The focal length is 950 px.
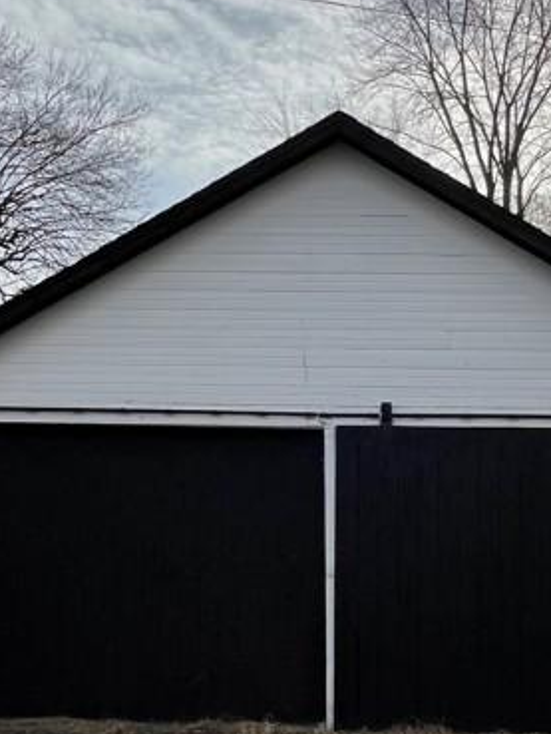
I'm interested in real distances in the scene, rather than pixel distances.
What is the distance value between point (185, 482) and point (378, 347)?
1.96 metres

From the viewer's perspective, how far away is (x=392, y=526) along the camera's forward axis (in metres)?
7.61

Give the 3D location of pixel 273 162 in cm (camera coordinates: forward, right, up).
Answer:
(793, -1, 166)

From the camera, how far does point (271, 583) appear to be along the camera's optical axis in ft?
25.4

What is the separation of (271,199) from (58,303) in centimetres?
196

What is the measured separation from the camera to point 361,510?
25.1 feet

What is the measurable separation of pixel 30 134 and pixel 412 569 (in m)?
21.2

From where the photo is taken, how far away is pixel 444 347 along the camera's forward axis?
7814 mm

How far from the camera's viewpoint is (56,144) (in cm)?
2602

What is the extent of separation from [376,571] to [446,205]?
10.1 ft

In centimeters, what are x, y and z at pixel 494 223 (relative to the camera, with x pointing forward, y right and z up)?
(778, 179, 116)

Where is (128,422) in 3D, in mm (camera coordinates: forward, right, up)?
(7912, -1208, -469)

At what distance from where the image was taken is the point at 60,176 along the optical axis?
26199 millimetres

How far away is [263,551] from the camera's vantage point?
778 cm

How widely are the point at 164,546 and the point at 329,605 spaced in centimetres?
146

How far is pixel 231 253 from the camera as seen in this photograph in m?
8.04

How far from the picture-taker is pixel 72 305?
26.4ft

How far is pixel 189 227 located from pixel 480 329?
255cm
